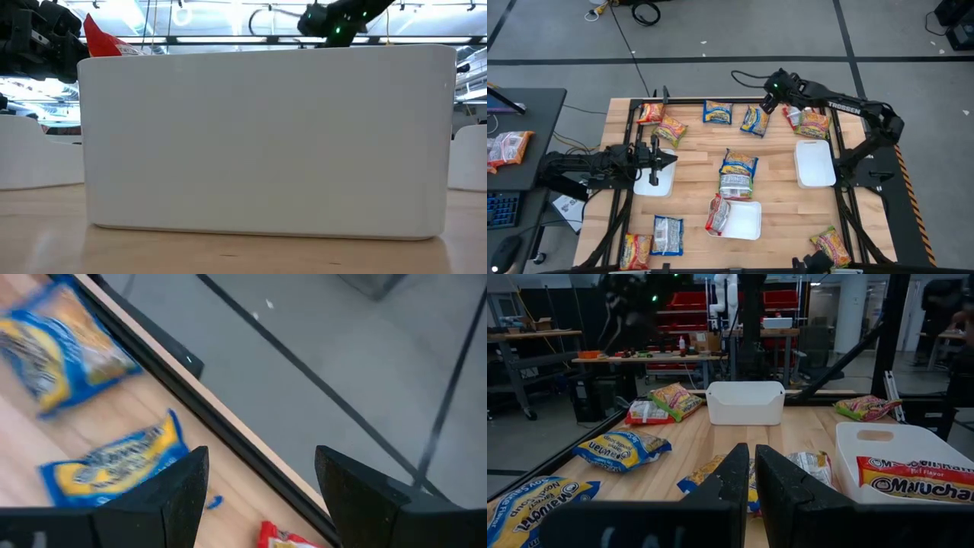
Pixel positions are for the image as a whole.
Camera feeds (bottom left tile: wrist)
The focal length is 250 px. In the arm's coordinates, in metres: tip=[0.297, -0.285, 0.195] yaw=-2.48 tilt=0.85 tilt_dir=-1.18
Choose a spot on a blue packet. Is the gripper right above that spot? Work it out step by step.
Blue packet: at (114, 460)
Where the gripper would land: (197, 503)
Error right in the picture ≈ -0.093 m
Error up in the picture ≈ 0.033 m
Picture right, in the arm's axes = (cos(yaw), sin(yaw)) = (cos(-2.48), sin(-2.48)) = (-0.789, -0.614)
Picture up, in the arm's axes = (-sin(yaw), cos(yaw)) = (0.614, -0.789)
Move = error right · picture right + error up · picture up = -0.093 · (-0.789, -0.614) + 0.033 · (0.614, -0.789) = (0.094, 0.031) m
New position = tip + move = (0.297, -0.285) + (0.094, 0.031) = (0.391, -0.254) m
Distance to move = √(0.094² + 0.031²) = 0.099 m
Lined up (within 0.02 m)? 0.099 ≥ 0.02, so no
